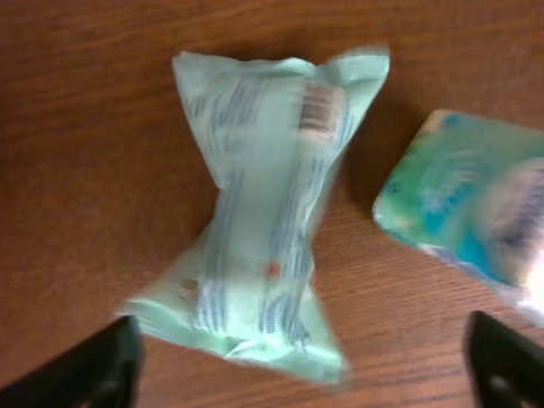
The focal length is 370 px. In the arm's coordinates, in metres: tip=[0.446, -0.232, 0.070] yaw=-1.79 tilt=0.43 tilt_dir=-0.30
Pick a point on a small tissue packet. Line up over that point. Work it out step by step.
Small tissue packet: pixel (275, 111)
Spot straight below the gripper: (299, 302)
Offset right in the picture ≈ -0.010 m
Offset up in the picture ≈ 0.066 m
Picture right, in the arm's axes = (cos(yaw), sin(yaw)) = (cos(-1.79), sin(-1.79)) = (-0.217, -0.976)
Picture up, in the arm's axes = (-sin(yaw), cos(yaw)) = (0.976, -0.217)
Move = offset right · picture right + offset up · picture up = -0.010 · (-0.217, -0.976) + 0.066 · (0.976, -0.217) = (0.067, -0.005) m
Goal = tip + move = (0.446, -0.232) + (0.067, -0.005) = (0.513, -0.237) m
Length of the move = √(0.067² + (-0.005)²) = 0.067 m
Already lined up (within 0.02 m)? 0.067 ≥ 0.02, so no
